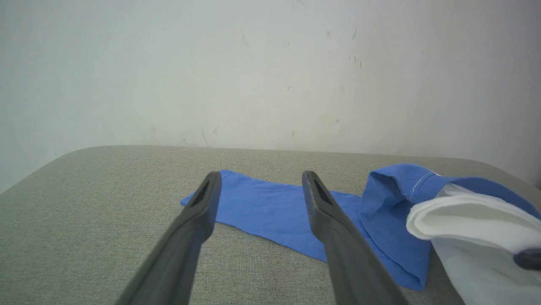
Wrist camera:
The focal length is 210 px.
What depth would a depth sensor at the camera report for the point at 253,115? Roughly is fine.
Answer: 0.59 meters
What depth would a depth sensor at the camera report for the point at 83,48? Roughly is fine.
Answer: 0.49 meters
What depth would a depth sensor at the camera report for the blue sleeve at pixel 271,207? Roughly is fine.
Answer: 0.29 meters
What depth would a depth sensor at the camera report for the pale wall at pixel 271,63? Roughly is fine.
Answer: 0.53 meters
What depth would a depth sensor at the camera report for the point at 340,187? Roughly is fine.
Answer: 0.35 meters
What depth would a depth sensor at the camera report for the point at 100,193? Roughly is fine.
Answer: 0.30 meters
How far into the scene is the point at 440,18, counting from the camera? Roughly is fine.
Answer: 0.49 meters
